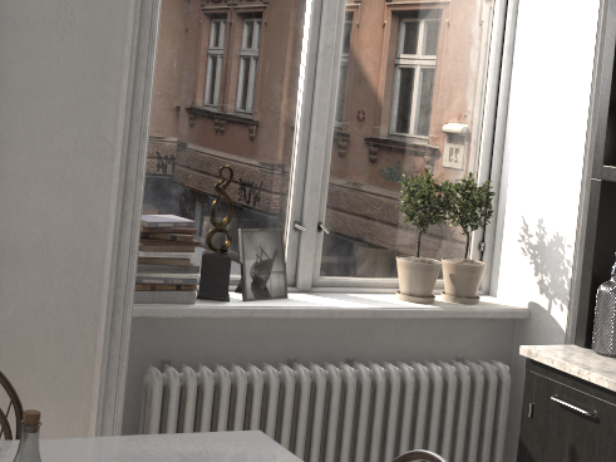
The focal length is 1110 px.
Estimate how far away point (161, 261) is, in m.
3.953
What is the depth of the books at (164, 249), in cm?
396.3
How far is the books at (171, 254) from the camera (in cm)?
397.0
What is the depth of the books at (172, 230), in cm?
396.3
